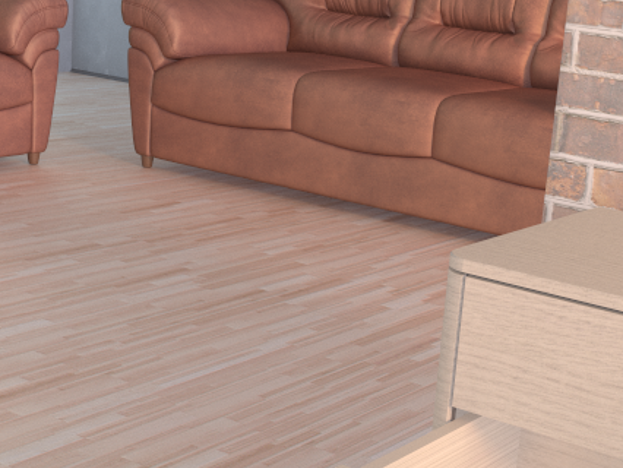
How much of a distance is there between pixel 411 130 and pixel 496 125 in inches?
12.1

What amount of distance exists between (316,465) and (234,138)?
2.41 m

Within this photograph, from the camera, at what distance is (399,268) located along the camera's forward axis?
3.71 meters

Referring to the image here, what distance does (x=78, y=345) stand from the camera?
285 centimetres

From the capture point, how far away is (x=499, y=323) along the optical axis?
1.30 m

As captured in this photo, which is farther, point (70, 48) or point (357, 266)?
point (70, 48)

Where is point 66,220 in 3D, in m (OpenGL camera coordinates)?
(-0.74, 0.04, -3.99)

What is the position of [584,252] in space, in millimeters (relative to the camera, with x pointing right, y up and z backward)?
(295, -20, -1389)

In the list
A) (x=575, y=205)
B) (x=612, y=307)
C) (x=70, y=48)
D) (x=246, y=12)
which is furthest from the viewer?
(x=70, y=48)

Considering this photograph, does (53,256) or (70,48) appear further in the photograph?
(70,48)

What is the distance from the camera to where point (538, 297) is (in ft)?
4.18

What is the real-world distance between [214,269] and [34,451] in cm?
131

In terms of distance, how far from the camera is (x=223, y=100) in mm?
4552

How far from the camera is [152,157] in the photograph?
16.0ft

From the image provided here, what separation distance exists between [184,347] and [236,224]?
1238 millimetres

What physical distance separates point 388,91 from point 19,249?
4.24 feet

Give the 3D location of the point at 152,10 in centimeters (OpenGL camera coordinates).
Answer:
(-56, 79, -471)

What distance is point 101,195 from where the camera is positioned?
14.3 ft

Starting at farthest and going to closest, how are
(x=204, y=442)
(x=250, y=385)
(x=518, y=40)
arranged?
(x=518, y=40) > (x=250, y=385) > (x=204, y=442)

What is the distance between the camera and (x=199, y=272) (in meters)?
3.51

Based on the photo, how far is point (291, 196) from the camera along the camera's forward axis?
458 cm

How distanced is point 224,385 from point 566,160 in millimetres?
1151

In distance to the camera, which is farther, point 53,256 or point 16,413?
point 53,256
